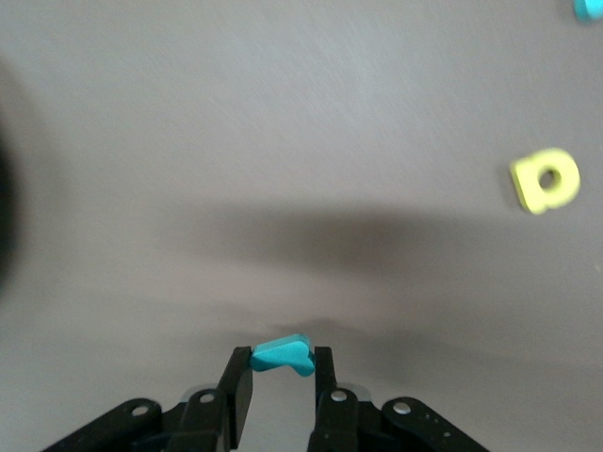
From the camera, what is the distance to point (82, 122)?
0.188 metres

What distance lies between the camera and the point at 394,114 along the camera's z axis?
0.172 metres

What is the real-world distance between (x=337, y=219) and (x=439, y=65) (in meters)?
0.085

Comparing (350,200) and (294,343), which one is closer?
(294,343)

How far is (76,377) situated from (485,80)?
27.6 centimetres

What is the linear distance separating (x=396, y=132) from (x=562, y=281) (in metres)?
0.110

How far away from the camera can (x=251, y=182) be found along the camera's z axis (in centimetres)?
18.5

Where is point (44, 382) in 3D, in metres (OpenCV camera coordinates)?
(-0.159, 0.094, 0.222)

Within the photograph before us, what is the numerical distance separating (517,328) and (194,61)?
21.0 centimetres

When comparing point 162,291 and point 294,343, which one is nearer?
point 294,343

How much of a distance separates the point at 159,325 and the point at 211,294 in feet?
0.122

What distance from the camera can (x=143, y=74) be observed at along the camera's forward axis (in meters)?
0.180

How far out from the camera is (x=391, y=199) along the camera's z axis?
180mm

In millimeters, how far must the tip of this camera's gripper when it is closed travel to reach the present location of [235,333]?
48

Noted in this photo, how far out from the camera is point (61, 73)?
18.5 centimetres

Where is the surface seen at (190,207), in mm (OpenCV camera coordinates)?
(-60, -12, 191)

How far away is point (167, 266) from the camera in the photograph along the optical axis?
7.83 inches

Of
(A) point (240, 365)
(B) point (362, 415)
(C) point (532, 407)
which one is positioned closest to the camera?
(B) point (362, 415)

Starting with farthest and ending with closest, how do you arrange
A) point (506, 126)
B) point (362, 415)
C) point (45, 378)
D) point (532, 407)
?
1. point (45, 378)
2. point (532, 407)
3. point (506, 126)
4. point (362, 415)

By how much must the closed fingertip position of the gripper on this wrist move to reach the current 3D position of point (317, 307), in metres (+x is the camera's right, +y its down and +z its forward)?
(0.018, -0.021, 0.030)

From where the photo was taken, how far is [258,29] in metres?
0.171

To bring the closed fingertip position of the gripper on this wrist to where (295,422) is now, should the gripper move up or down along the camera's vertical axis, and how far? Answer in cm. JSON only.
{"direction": "down", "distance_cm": 4.8}

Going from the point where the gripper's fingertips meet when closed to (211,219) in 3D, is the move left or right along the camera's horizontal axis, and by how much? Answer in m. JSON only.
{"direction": "left", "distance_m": 0.038}

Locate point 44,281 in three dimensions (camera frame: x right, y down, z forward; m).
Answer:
(-0.150, 0.029, 0.208)

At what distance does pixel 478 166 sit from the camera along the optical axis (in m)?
0.173

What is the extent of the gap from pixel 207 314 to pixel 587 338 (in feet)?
0.647

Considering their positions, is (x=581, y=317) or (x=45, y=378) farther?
(x=45, y=378)
